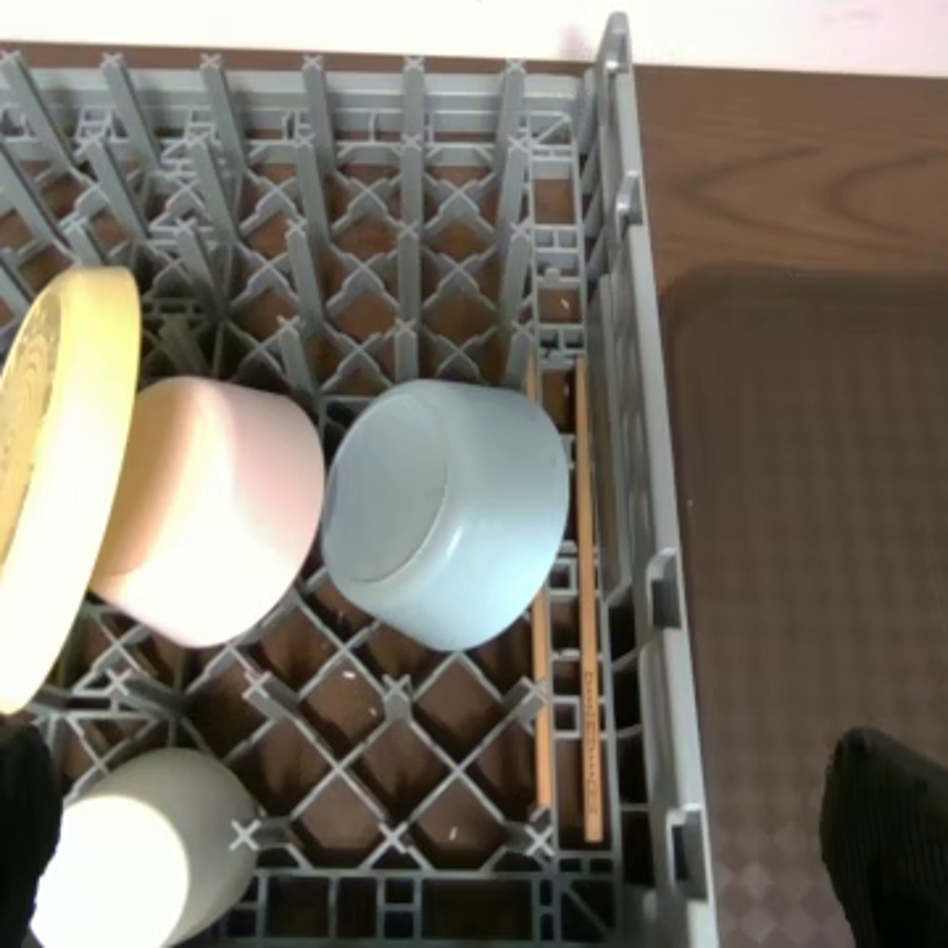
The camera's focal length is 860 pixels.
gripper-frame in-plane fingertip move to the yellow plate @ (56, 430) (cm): 12.0 to the left, 3.7 down
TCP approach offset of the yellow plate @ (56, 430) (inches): 7.2
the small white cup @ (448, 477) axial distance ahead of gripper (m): 0.222
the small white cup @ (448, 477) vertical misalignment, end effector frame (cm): 7.2 down
